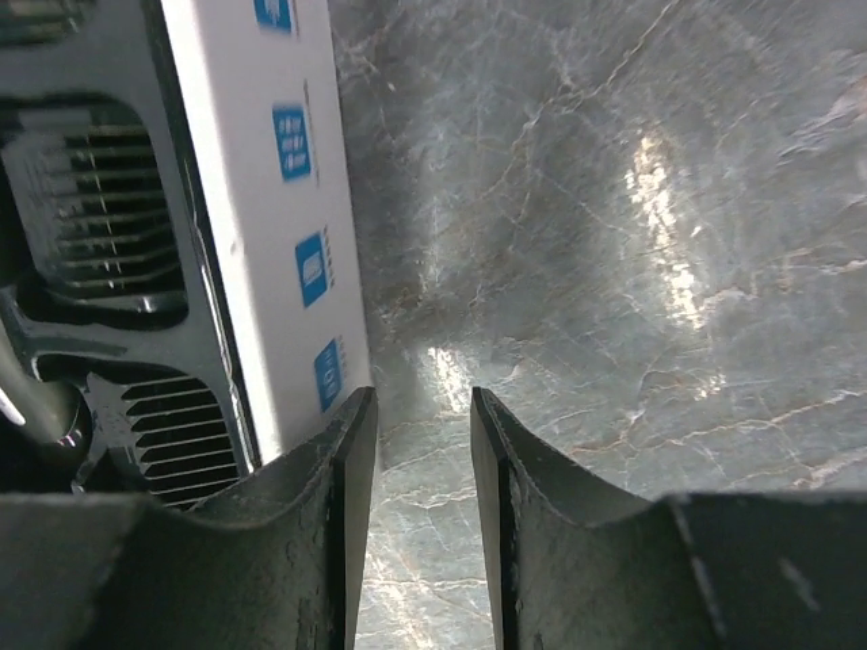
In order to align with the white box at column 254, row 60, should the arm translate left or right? left
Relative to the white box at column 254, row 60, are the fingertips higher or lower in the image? lower
